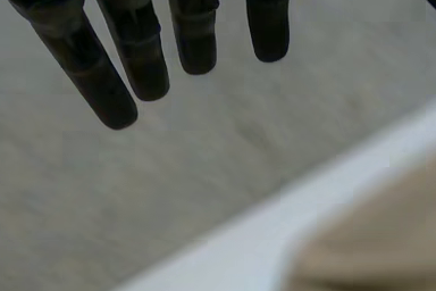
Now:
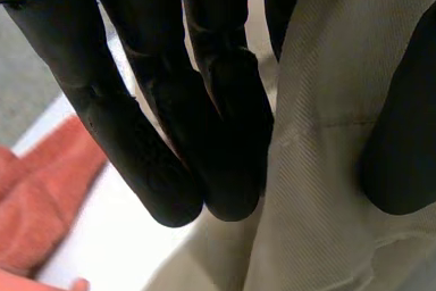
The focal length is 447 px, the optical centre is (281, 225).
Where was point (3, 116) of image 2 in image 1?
[83, 284]
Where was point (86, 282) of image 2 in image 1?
out of view
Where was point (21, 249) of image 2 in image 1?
out of view
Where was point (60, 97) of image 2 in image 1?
[141, 279]
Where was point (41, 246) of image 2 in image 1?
out of view
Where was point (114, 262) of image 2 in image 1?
out of view
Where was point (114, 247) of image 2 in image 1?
out of view
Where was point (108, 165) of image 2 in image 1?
out of view
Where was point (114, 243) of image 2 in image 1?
out of view
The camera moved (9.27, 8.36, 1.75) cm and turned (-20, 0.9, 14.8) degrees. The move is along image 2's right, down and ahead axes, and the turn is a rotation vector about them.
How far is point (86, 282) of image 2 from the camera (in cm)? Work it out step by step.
Match in image 1: out of view, so can't triangulate
Estimated depth ≈ 27.8 cm
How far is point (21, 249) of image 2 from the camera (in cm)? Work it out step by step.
Match in image 1: out of view, so can't triangulate
Estimated depth ≈ 31.6 cm
